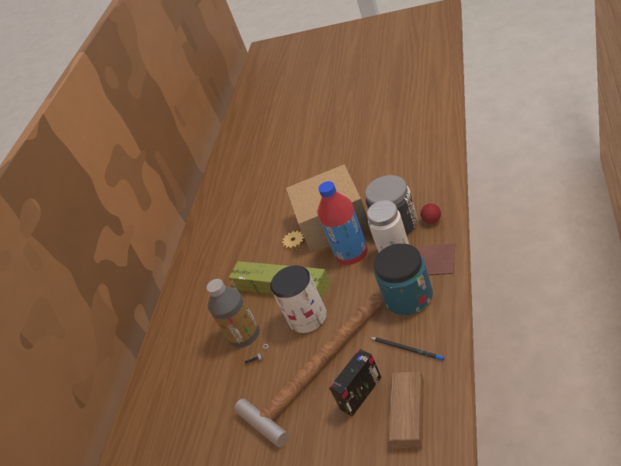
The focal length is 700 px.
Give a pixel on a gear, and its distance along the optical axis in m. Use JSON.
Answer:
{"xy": [293, 240], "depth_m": 1.459}

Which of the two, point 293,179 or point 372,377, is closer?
point 372,377

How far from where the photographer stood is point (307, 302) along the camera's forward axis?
1219 mm

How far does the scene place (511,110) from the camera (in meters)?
2.628

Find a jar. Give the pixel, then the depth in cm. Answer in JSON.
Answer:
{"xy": [386, 224], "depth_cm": 125.3}

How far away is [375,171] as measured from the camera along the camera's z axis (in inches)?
60.57

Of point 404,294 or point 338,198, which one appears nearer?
point 404,294

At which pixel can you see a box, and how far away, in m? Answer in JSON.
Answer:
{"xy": [355, 382], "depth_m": 1.098}

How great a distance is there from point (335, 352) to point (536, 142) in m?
1.552

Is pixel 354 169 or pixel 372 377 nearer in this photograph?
pixel 372 377

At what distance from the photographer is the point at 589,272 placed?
2.003 metres

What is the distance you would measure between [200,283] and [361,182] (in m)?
0.407

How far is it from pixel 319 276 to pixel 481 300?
89.3 centimetres

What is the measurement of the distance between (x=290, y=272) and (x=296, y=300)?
55mm

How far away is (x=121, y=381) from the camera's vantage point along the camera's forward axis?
1.350 m

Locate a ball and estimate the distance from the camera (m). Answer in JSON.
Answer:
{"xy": [431, 213], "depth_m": 1.343}

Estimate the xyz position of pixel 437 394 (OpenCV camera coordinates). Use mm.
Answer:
(199, 254, 1101)

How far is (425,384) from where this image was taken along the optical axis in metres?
1.120

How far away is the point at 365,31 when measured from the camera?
6.545 feet

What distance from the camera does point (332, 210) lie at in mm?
1275

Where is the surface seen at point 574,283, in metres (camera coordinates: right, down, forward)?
(0.752, 0.145, 1.993)
